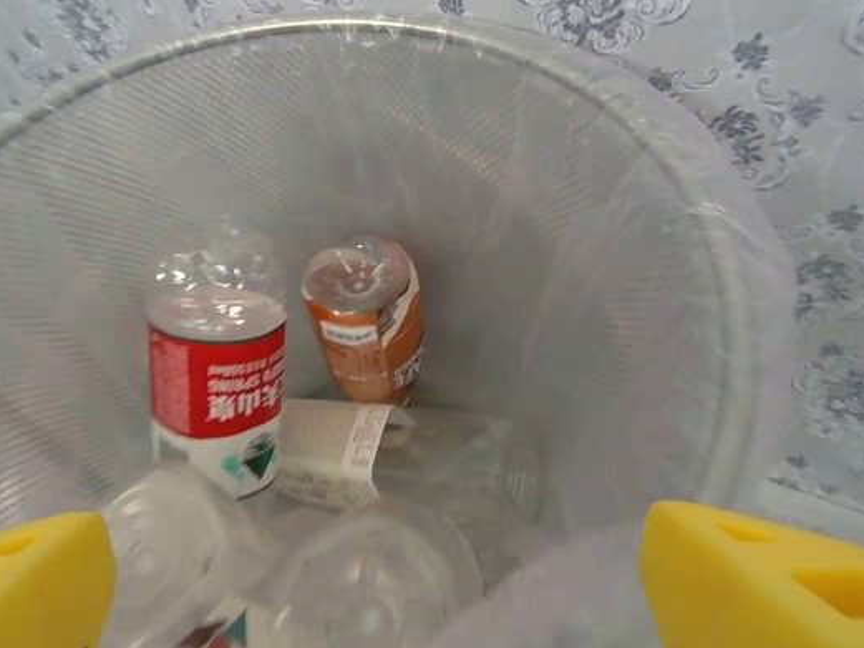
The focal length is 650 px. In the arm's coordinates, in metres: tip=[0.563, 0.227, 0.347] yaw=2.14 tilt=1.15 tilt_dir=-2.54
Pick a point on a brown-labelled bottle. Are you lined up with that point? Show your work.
Brown-labelled bottle: at (367, 322)
Where the gripper would land if lowered straight down: (394, 621)
Offset right in the image ≈ -0.012 m
Offset up in the image ≈ 0.162 m
Image right, in the arm's axes = (cos(yaw), sin(yaw)) = (cos(2.14), sin(2.14)) = (-0.539, 0.842)
Image up, in the arm's axes = (-sin(yaw), cos(yaw)) = (-0.842, -0.539)
Move = offset right × image right + offset up × image up = -0.012 × (-0.539, 0.842) + 0.162 × (-0.842, -0.539) = (-0.130, -0.097) m
Target = tip + move = (0.563, 0.227) + (-0.130, -0.097) = (0.433, 0.130) m
Length of the move = √((-0.130)² + (-0.097)²) = 0.162 m
Lined up (within 0.02 m)? 0.162 ≥ 0.02, so no
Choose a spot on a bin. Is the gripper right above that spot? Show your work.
Bin: at (616, 226)
Where the gripper would land if lowered straight down: (394, 621)
Offset right in the image ≈ 0.081 m
Offset up in the image ≈ 0.126 m
Image right, in the arm's axes = (cos(yaw), sin(yaw)) = (cos(2.14), sin(2.14)) = (-0.539, 0.842)
Image up, in the arm's axes = (-sin(yaw), cos(yaw)) = (-0.842, -0.539)
Move = offset right × image right + offset up × image up = 0.081 × (-0.539, 0.842) + 0.126 × (-0.842, -0.539) = (-0.150, 0.000) m
Target = tip + move = (0.563, 0.227) + (-0.150, 0.000) = (0.413, 0.227) m
Length of the move = √((-0.150)² + 0.000²) = 0.150 m
Lined up (within 0.02 m)? 0.150 ≥ 0.02, so no
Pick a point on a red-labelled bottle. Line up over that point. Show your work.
Red-labelled bottle: at (218, 375)
Where the gripper would land if lowered straight down: (394, 621)
Offset right in the image ≈ -0.080 m
Offset up in the image ≈ 0.128 m
Image right, in the arm's axes = (cos(yaw), sin(yaw)) = (cos(2.14), sin(2.14)) = (-0.539, 0.842)
Image up, in the arm's axes = (-sin(yaw), cos(yaw)) = (-0.842, -0.539)
Move = offset right × image right + offset up × image up = -0.080 × (-0.539, 0.842) + 0.128 × (-0.842, -0.539) = (-0.065, -0.136) m
Target = tip + move = (0.563, 0.227) + (-0.065, -0.136) = (0.498, 0.091) m
Length of the move = √((-0.065)² + (-0.136)²) = 0.151 m
Lined up to begin with (within 0.02 m)? 0.151 ≥ 0.02, so no
